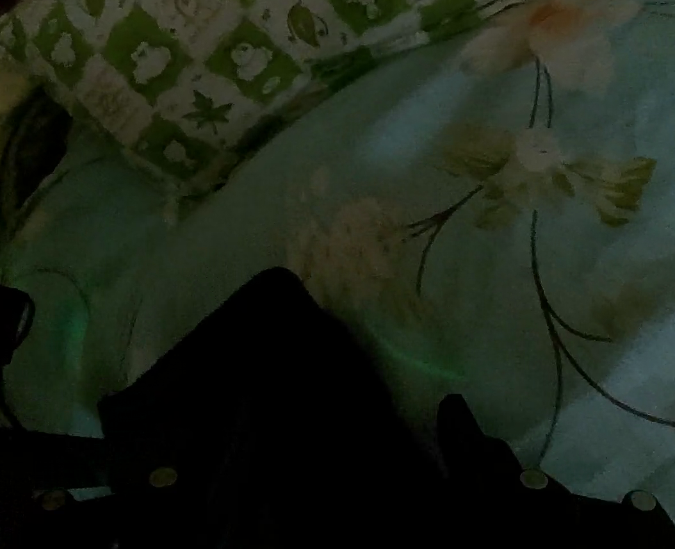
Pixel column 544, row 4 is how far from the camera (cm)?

13.7 centimeters.

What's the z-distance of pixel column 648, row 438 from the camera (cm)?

7.5 centimeters.

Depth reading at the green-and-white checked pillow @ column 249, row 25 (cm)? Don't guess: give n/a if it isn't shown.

15.4 centimeters.

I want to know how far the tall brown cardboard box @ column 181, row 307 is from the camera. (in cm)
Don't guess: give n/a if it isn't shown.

n/a

